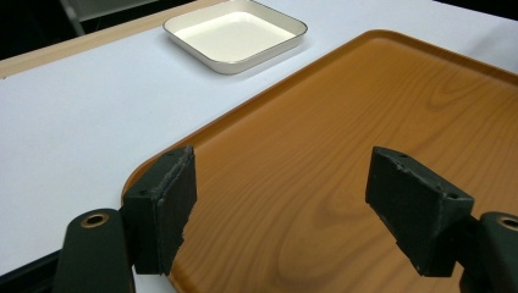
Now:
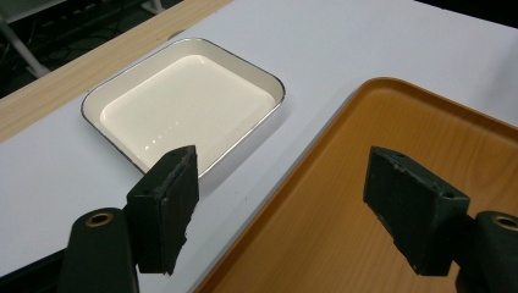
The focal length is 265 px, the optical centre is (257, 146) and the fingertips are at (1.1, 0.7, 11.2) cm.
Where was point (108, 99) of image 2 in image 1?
[181, 27]
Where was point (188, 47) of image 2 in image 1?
[239, 5]
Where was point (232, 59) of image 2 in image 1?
[270, 12]
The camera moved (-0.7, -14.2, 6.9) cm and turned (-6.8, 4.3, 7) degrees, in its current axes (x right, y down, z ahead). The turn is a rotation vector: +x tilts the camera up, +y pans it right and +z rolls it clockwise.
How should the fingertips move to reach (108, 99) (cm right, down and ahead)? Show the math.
Match in image 1: (181, 27)
Lens distortion: small
Corrected for the turn = (181, 27) rotated by (6.8, -4.3, -7) degrees = (136, -4)
Disparity in y = -4 - 99 = -103 px
Pixels from centre = -4 - 146 = -150 px
Depth = (focal length * move down - pixels from centre * move ahead) / disparity = (265 * (-14.2) - (-150) * 6.9) / (-103) = (-3763 - (-1035)) / (-103) = -2728 / (-103) = 26.5 cm
Right of the camera: about -15.1 cm
Down from the camera: about -4.7 cm
Offset = (right, down, depth) - fingertips = (-15.1, -4.7, 26.5) - (1.1, 0.7, 11.2) = (-16.2, -5.4, 15.3) cm
Between the fingers? no
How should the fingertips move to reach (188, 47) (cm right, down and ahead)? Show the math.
Match in image 1: (239, 5)
Lens distortion: small
Corrected for the turn = (239, 5) rotated by (6.8, -4.3, -7) degrees = (196, -35)
Disparity in y = -35 - 47 = -82 px
Pixels from centre = -35 - 146 = -181 px
Depth = (focal length * move down - pixels from centre * move ahead) / disparity = (265 * (-14.2) - (-181) * 6.9) / (-82) = (-3763 - (-1248.9)) / (-82) = -2514.1 / (-82) = 30.7 cm
Right of the camera = (x - centre x) * depth / focal length = (188 - 257) * 30.7 / 265 = -8.0 cm
Down from the camera = (y - centre y) * depth / focal length = (47 - 146) * 30.7 / 265 = -11.5 cm
Offset = (right, down, depth) - fingertips = (-8.0, -11.5, 30.7) - (1.1, 0.7, 11.2) = (-9.1, -12.2, 19.5) cm
Between the fingers? no
